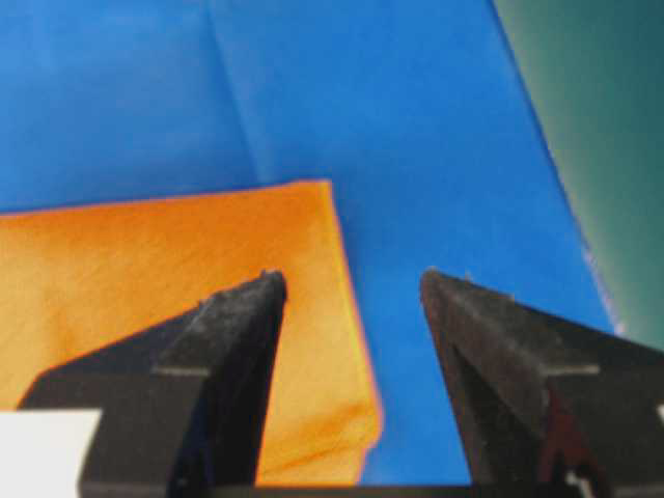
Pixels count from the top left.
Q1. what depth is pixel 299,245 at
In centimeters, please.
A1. about 32.7 centimeters

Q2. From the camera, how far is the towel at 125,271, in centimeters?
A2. about 30.1 centimeters

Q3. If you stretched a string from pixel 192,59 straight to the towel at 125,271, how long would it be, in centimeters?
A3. about 11.8 centimeters

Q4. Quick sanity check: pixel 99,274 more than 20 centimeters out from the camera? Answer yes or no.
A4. yes

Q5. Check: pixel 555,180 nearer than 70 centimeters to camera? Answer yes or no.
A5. yes

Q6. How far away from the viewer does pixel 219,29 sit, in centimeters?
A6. about 35.4 centimeters

